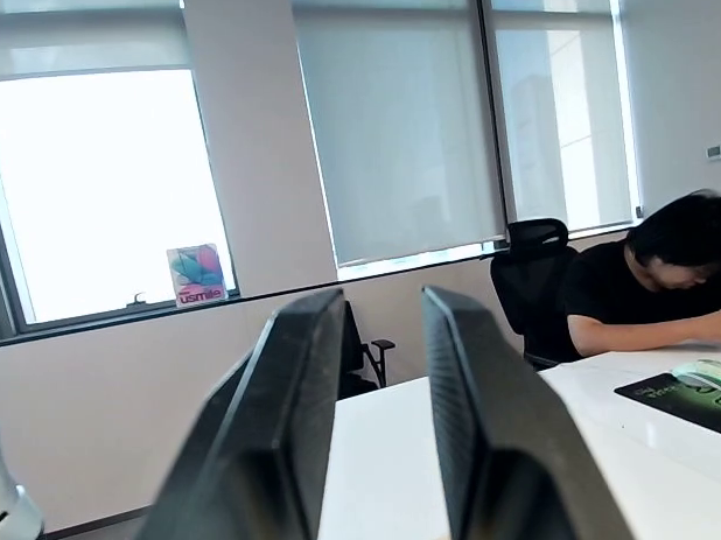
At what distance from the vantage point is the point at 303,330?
0.070 m

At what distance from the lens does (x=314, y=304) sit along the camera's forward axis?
0.079 metres

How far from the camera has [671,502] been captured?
385 mm

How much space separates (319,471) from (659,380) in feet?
2.724

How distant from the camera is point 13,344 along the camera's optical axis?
59.11 inches

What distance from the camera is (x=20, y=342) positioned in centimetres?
150.8

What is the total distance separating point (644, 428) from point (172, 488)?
69.2 centimetres

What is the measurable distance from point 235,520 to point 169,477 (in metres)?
0.012

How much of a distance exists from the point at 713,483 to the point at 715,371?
0.332 m

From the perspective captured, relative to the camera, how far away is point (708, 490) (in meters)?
0.386

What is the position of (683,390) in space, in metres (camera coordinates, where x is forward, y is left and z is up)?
(0.600, -0.571, -0.213)

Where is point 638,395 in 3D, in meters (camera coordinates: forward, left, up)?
(0.612, -0.499, -0.226)

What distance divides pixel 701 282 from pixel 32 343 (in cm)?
232.4

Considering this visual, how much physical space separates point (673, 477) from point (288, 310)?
1.943 feet

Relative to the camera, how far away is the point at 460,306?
7.5 centimetres

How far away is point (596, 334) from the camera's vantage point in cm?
84.3

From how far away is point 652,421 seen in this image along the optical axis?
1.758ft

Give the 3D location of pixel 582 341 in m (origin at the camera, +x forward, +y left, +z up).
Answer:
(0.861, -0.553, -0.177)
